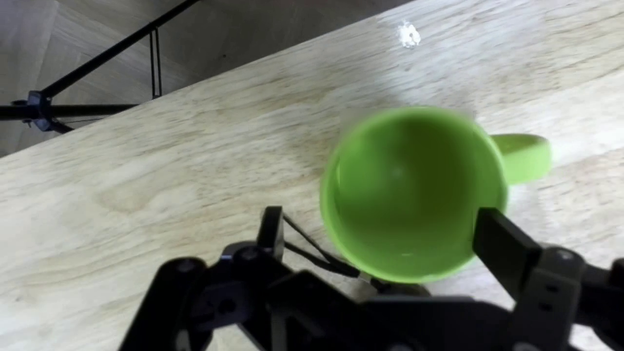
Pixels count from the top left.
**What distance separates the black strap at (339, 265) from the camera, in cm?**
about 27.0 centimeters

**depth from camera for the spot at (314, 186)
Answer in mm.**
about 266 millimeters

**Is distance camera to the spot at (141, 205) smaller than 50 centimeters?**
yes

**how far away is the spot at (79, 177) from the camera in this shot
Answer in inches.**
about 10.9 inches

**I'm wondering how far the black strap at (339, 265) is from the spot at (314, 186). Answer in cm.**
about 6.3 centimeters

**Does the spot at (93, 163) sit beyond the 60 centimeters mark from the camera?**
no

